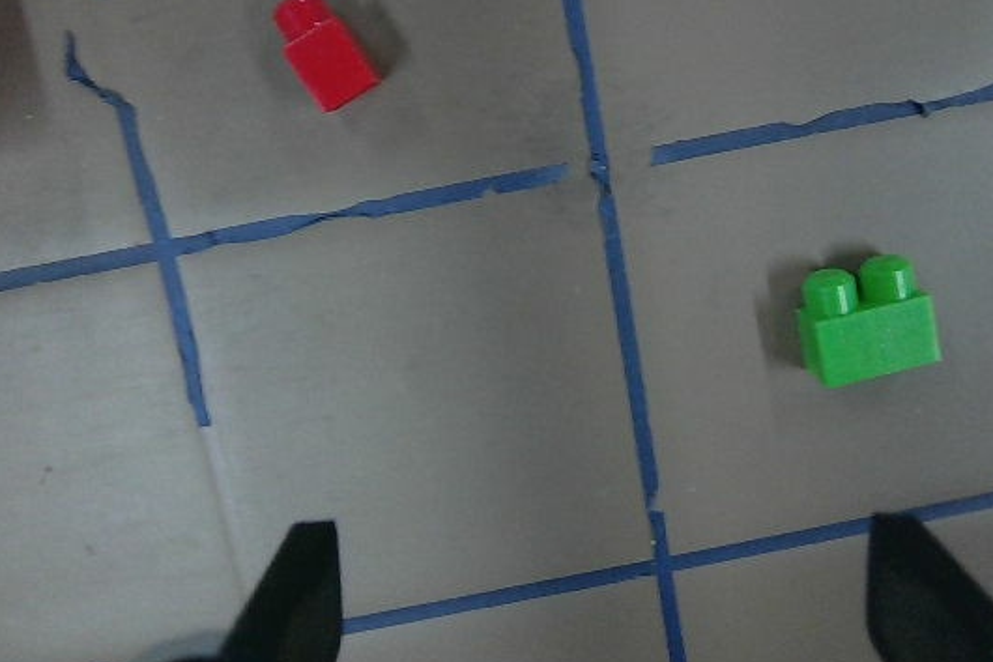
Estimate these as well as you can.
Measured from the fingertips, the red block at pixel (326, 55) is 0.32 meters away.
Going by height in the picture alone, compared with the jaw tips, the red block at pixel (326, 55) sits higher.
